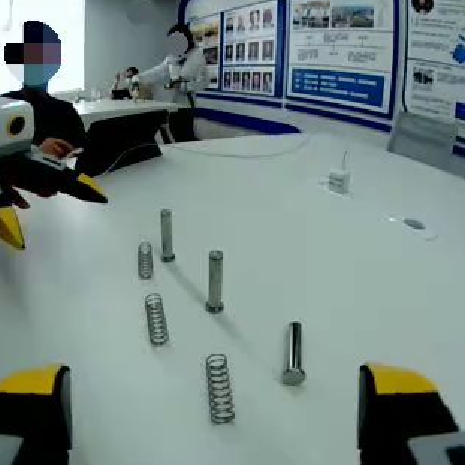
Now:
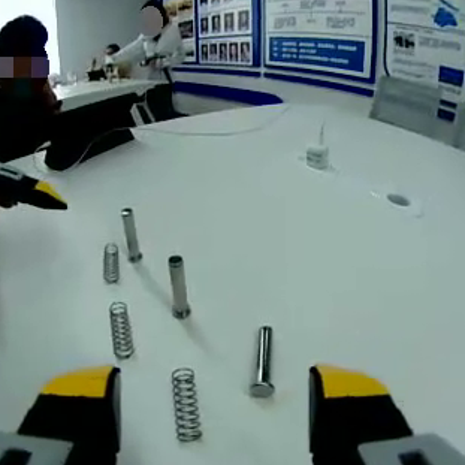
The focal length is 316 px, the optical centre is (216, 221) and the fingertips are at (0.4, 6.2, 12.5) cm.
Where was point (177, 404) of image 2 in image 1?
[210, 388]
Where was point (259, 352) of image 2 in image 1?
[289, 345]
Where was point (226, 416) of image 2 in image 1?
[258, 401]
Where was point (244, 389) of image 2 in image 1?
[275, 377]
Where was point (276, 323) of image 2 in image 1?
[303, 320]
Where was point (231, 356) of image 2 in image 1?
[261, 348]
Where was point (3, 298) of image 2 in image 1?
[33, 282]
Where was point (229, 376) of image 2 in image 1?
[260, 365]
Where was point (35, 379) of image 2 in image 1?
[58, 360]
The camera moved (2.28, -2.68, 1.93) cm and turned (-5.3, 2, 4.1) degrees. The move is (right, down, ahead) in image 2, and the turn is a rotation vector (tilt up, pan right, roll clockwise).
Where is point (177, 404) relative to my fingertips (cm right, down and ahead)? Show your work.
Match in image 1: (210, 388)
Lens distortion: too large to triangulate
Estimated depth ~ 18.8 cm
Right of the camera ~ -2.7 cm
Down from the camera ~ 12.5 cm
From the fingertips = (right, down, depth) - fingertips = (-2.7, 12.5, 18.8) - (0.4, 6.2, 12.5) = (-3.1, 6.3, 6.3) cm
Between the fingers? no
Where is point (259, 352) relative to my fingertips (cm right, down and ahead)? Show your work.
Match in image 1: (289, 345)
Lens distortion: large, but it mostly cancels out here
Corrected for the turn = (289, 345) rotated by (5.3, -2, -4.1) degrees = (283, 307)
Disparity in y = 307 - 352 = -45 px
Pixels from centre = 307 - 221 = 86 px
Depth = (focal length * move down - pixels from centre * move ahead) / disparity = (316 * (-2.68) - 86 * 1.93) / (-45) = (-846.88 - 165.98) / (-45) = -1012.86 / (-45) = 22.5 cm
Right of the camera ~ 3.3 cm
Down from the camera ~ 9.9 cm
From the fingertips = (right, down, depth) - fingertips = (3.3, 9.9, 22.5) - (0.4, 6.2, 12.5) = (2.9, 3.7, 10.0) cm
Between the fingers? no
